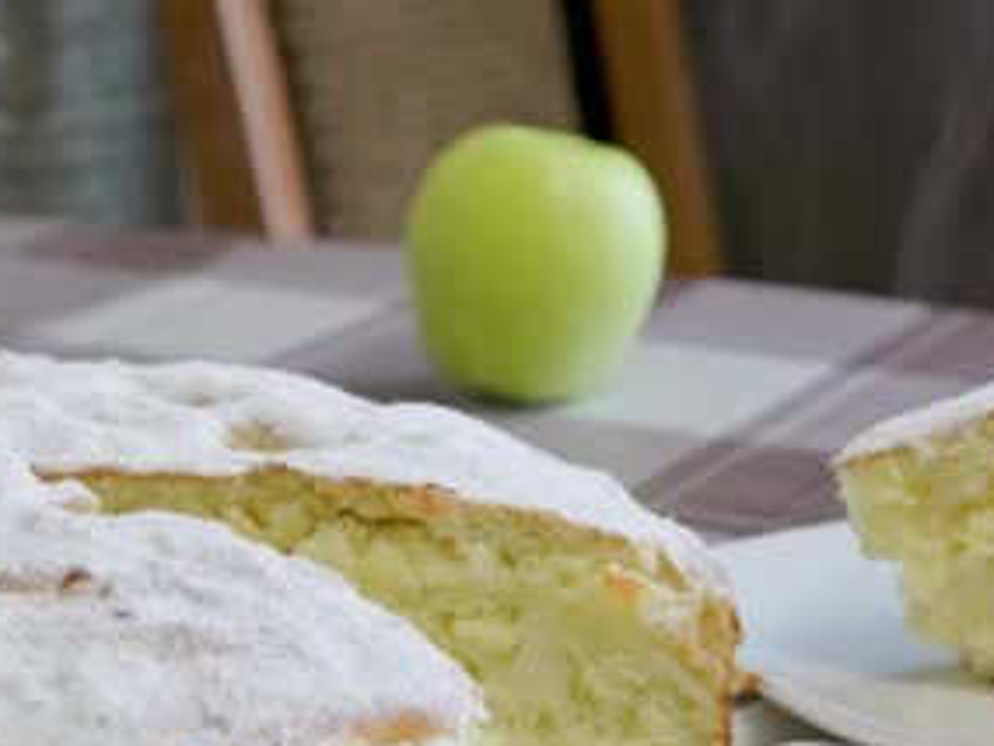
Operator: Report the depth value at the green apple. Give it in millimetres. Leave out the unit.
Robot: 1185
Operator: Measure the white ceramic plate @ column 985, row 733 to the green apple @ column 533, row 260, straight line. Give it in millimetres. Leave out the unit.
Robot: 317
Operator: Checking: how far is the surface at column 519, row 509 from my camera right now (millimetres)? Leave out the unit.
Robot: 888
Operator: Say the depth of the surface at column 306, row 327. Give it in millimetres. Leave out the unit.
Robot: 1282
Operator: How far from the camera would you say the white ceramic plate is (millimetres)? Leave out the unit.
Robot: 915
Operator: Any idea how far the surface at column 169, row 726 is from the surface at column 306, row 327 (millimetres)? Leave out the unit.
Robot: 510
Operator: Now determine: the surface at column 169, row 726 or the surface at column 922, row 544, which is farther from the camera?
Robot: surface at column 922, row 544
